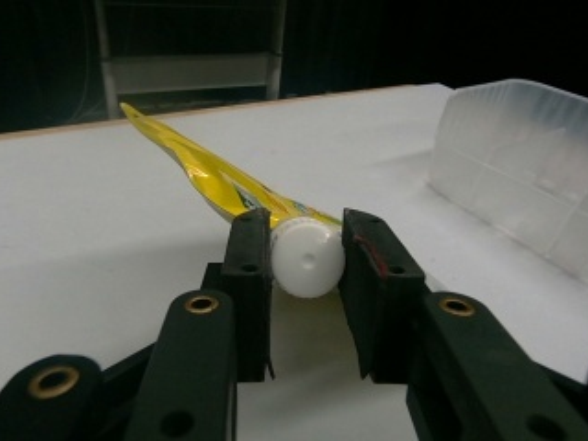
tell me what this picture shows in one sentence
a dark two-jawed gripper has a yellow tube by its white cap over a white table, with a clear plastic box off to the right.

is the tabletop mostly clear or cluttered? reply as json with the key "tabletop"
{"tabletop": "mostly clear"}

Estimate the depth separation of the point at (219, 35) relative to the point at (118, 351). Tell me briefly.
1.482 m more distance.

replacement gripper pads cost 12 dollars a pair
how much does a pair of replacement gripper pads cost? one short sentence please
a pair costs 12 dollars.

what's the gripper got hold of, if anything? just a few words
a yellow tube with a white cap

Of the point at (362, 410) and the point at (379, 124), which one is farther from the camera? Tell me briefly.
Looks like the point at (379, 124).

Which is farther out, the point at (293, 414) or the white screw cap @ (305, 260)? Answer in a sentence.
The point at (293, 414) is the more distant one.

